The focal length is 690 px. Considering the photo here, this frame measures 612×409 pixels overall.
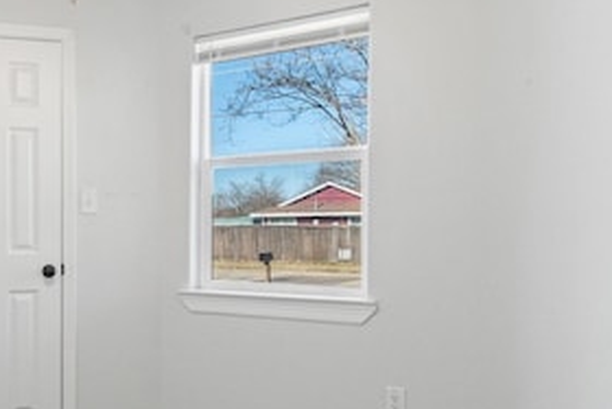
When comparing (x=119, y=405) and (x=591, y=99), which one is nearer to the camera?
(x=591, y=99)

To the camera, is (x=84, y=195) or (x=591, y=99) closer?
(x=591, y=99)

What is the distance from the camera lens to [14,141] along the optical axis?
3084 mm

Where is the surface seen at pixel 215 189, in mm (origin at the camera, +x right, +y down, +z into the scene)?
(-462, -74, 3403)

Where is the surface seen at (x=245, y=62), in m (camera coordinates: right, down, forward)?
(-0.31, -0.69, 3.39)

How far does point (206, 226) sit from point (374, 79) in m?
1.06

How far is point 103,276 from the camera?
3256mm

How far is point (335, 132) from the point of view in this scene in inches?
126

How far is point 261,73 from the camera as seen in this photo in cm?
335

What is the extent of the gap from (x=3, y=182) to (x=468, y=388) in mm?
2209

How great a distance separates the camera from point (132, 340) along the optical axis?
3.31m

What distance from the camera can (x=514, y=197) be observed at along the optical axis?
2.80 m

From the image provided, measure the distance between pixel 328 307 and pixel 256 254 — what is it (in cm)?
48

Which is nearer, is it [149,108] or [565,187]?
[565,187]

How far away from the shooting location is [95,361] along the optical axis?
10.5 feet

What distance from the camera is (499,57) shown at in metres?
2.85

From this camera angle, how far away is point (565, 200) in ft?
8.97

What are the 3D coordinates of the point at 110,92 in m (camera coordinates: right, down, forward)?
(-0.97, -0.55, 3.31)

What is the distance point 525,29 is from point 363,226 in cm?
97

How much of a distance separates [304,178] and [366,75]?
1.71ft

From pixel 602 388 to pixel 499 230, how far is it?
65 centimetres
